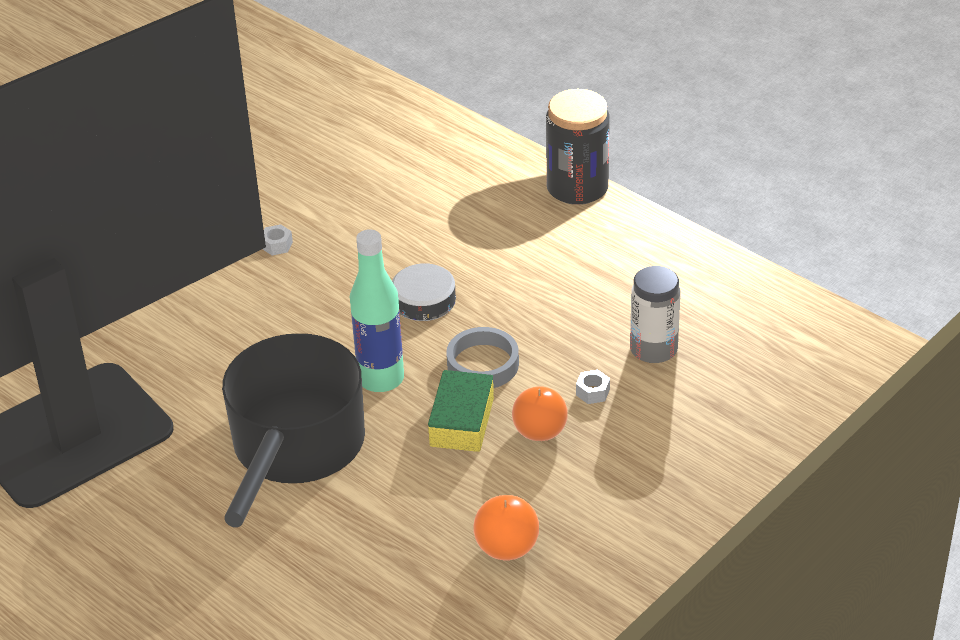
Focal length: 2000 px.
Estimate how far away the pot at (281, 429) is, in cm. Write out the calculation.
Physical size ≈ 16.2 cm
Edges: (231, 431), (364, 428)
Size in pixels = sqrt((364 - 231)^2 + (431 - 428)^2) = 133 px
Depth = focal length * physical size / size in pixels = 2000 * 16.2 / 133 = 243.6 cm
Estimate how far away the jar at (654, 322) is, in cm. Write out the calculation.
Physical size ≈ 12.7 cm
Edges: (653, 362), (656, 266)
Size in pixels = sqrt((656 - 653)^2 + (362 - 266)^2) = 96 px
Depth = focal length * physical size / size in pixels = 2000 * 12.7 / 96 = 264.6 cm
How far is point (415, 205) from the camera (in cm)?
283.5
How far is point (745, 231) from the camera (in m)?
3.711
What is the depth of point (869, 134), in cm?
392.0
